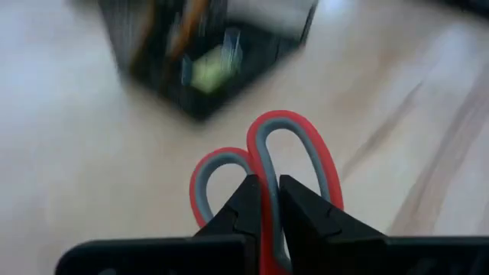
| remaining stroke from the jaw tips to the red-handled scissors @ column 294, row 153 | 9 cm |
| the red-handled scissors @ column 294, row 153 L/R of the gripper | right |
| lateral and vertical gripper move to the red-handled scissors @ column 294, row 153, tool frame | right: 3 cm and down: 2 cm |
